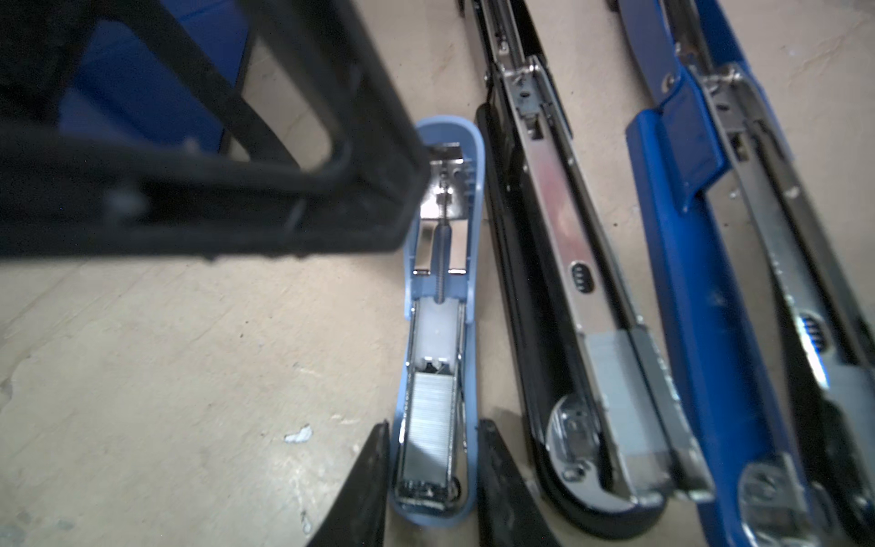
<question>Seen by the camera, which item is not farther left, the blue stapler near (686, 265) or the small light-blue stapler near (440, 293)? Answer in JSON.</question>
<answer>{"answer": "the blue stapler"}</answer>
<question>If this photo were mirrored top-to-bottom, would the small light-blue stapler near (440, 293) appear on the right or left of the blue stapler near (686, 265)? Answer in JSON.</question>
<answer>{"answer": "left"}</answer>
